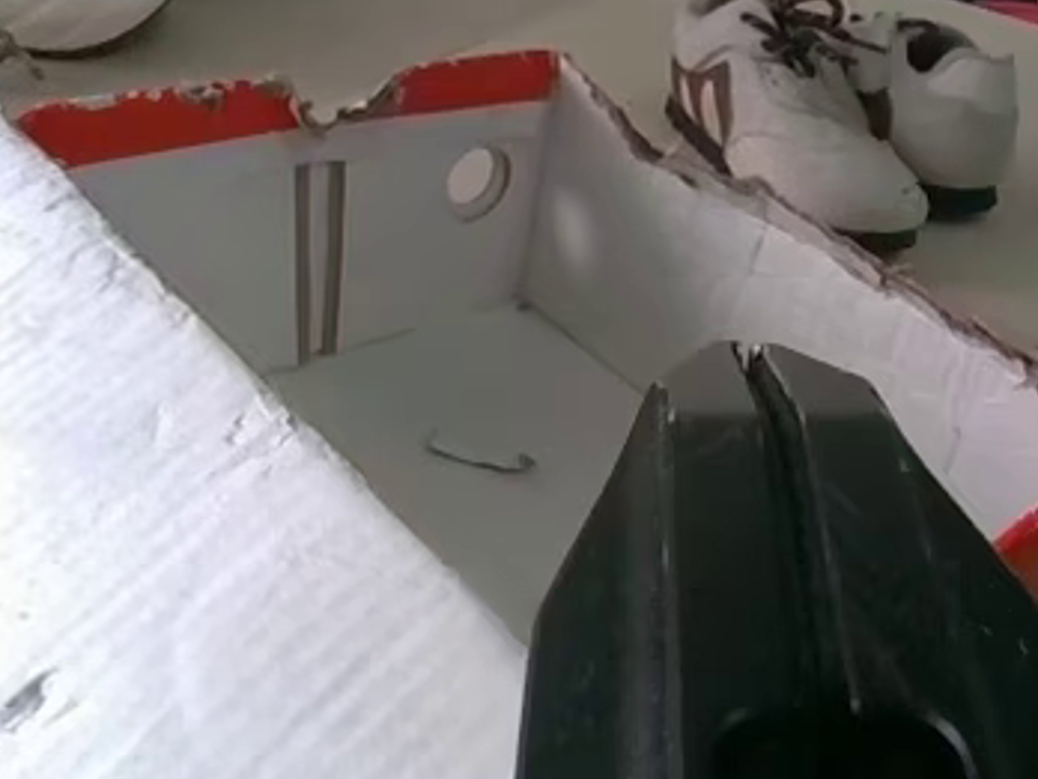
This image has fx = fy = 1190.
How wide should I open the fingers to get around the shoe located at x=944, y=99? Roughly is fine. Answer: 5 centimetres
